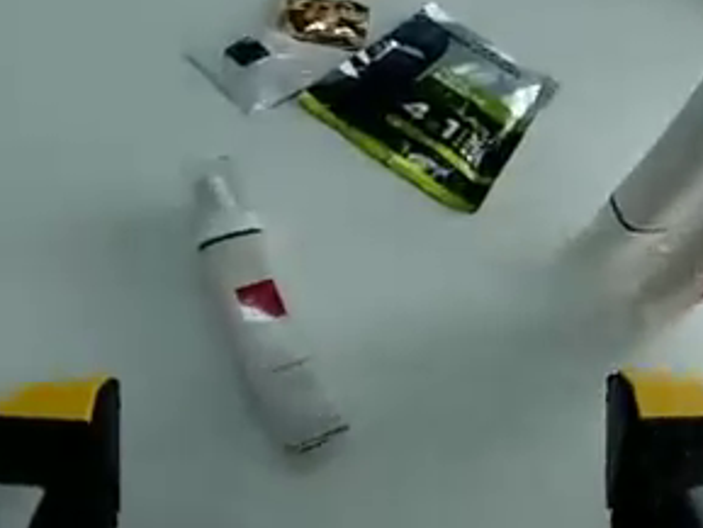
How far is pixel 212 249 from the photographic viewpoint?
0.628ft

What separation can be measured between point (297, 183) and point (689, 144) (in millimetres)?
184

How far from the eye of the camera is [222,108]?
262 mm

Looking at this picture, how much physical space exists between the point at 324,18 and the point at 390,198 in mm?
152

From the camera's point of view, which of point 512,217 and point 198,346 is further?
point 512,217

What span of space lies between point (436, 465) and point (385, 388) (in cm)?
3.8

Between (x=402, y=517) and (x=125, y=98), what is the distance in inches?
9.55

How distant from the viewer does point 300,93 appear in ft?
0.910

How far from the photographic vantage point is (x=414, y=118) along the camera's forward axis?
0.284m

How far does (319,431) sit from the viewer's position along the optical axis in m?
0.169

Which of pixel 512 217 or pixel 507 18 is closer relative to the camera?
pixel 512 217

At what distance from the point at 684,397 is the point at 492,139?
0.225 m

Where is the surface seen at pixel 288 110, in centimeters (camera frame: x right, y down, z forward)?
(-3.5, -8.3, 27.0)

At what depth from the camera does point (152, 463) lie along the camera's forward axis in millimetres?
170

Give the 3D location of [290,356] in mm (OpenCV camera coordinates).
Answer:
(-21, 32, 176)

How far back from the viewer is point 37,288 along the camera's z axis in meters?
0.191

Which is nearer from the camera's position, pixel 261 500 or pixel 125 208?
pixel 261 500

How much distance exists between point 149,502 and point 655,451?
161 mm

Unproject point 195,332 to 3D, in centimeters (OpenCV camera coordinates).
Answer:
(-6.2, 2.9, 20.0)

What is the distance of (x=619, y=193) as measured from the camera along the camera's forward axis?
0.234 meters

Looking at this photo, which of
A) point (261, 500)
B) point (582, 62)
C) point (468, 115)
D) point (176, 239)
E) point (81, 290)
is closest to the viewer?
point (261, 500)

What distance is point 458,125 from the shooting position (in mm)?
287

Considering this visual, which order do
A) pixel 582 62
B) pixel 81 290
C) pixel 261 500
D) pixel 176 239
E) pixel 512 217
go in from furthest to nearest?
pixel 582 62
pixel 512 217
pixel 176 239
pixel 81 290
pixel 261 500
